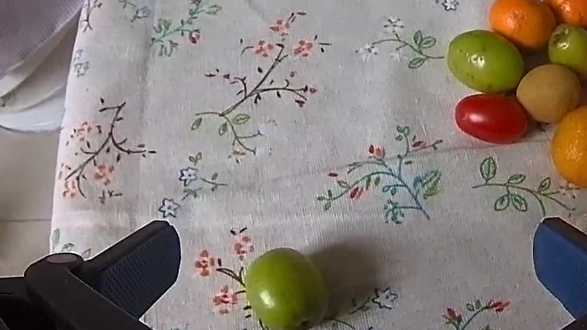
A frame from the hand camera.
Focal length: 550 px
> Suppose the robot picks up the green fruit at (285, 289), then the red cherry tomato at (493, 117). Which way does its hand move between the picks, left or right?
Right.
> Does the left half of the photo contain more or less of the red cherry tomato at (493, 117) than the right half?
Less.
